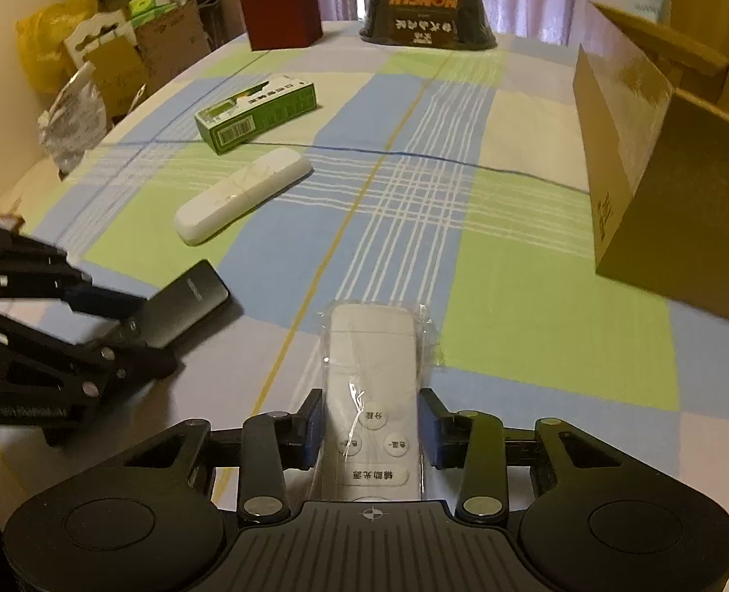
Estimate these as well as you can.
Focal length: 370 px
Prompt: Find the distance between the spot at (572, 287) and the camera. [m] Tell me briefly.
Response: Approximately 0.196 metres.

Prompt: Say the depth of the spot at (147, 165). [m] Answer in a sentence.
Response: It's about 0.325 metres away.

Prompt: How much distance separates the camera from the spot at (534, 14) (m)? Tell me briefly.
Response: Roughly 0.972 metres from the viewpoint.

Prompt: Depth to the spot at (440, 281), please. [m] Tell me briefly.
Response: Maybe 0.206 metres.

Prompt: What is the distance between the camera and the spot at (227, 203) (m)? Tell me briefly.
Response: Looks like 0.246 metres.

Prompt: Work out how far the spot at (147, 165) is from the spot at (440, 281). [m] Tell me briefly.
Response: Best guess: 0.320 metres.

